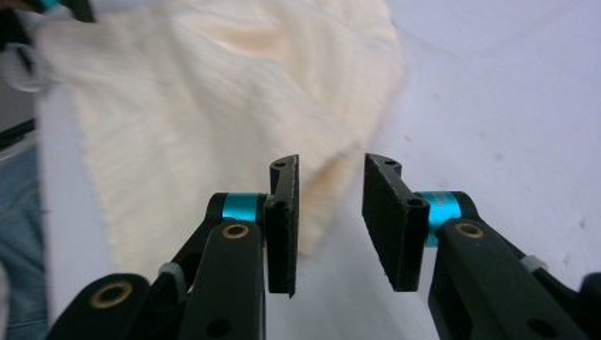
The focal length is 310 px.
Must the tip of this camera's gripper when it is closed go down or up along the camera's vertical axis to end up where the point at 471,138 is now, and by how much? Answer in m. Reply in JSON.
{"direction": "up", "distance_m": 0.023}

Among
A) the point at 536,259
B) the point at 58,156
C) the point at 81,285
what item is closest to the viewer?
the point at 536,259

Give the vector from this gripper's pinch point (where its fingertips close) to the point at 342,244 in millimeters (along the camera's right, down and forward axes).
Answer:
(10, 27, 27)

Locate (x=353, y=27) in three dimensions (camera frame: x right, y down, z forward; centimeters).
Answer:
(4.0, -10.5, 22.7)

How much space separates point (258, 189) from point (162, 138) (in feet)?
0.27

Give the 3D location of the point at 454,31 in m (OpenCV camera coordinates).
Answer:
(0.104, -0.093, 0.207)

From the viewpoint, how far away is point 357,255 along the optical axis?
0.14 m

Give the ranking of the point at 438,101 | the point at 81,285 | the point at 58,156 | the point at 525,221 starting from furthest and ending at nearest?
the point at 58,156 → the point at 438,101 → the point at 81,285 → the point at 525,221

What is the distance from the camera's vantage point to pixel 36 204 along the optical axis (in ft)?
0.96

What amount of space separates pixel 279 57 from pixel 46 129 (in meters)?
0.18

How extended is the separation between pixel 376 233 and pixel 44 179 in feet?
0.72

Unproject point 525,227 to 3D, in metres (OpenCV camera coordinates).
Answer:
(0.095, 0.025, 0.129)

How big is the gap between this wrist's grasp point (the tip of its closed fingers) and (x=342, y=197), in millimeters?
42

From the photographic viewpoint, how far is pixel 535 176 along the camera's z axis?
14.1cm

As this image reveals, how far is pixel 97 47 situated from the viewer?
28.4 cm

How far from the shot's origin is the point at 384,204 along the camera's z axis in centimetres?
8.5

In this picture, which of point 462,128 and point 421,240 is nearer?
point 421,240

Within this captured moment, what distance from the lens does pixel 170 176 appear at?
0.18 meters

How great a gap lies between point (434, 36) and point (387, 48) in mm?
33

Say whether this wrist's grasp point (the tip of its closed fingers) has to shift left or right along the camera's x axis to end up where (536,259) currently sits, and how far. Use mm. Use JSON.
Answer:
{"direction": "right", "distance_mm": 40}

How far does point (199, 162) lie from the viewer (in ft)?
0.60

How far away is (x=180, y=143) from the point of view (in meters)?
0.19

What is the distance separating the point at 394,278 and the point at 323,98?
13.7 cm

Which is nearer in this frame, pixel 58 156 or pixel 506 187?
pixel 506 187

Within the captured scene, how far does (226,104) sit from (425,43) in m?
0.14

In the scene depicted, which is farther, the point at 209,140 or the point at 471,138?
the point at 209,140

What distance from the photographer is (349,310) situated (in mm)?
123
